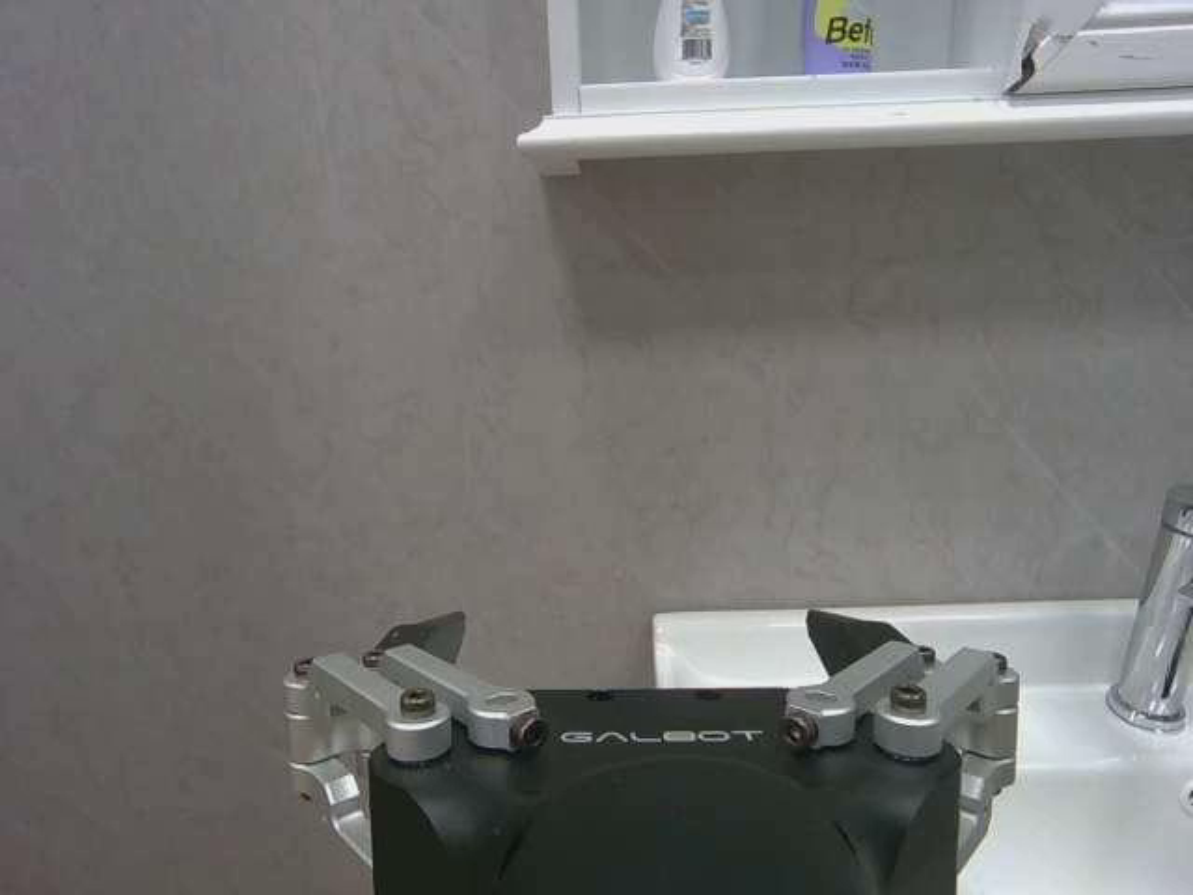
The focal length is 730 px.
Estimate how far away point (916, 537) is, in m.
0.620
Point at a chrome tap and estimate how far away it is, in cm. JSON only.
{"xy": [1145, 698], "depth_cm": 57.0}
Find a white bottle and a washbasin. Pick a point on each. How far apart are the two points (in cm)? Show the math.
White bottle: at (694, 27), depth: about 45.6 cm
Washbasin: at (1095, 819), depth: about 53.7 cm
Offset in the image plane: about 61.9 cm
Depth offset = 53.7 - 45.6 = 8.1 cm
Distance = sqrt(offset in the image plane^2 + depth offset^2) = sqrt(61.9^2 + 8.1^2) = 62.4 cm
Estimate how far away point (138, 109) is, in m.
0.549
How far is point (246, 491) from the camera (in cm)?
62.4
